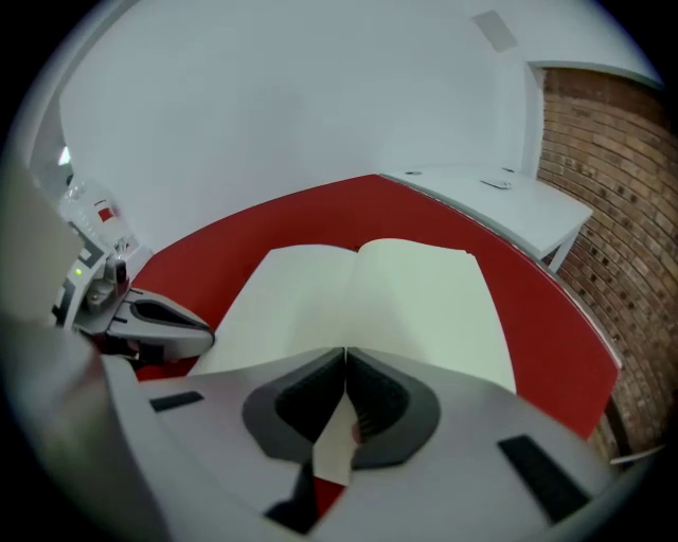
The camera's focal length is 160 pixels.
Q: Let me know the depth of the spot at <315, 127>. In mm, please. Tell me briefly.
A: From where the picture was taken, the spot at <315, 127> is about 454 millimetres away.
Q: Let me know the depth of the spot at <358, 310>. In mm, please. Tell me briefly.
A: From where the picture was taken, the spot at <358, 310> is about 141 millimetres away.
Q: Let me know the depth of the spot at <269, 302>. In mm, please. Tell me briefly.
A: From where the picture was taken, the spot at <269, 302> is about 170 millimetres away.
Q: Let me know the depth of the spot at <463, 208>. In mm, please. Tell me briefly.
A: From where the picture was taken, the spot at <463, 208> is about 278 millimetres away.
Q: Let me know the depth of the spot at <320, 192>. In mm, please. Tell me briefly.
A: From where the picture was taken, the spot at <320, 192> is about 506 millimetres away.
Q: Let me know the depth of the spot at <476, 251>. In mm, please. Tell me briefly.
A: From where the picture was taken, the spot at <476, 251> is about 176 millimetres away.
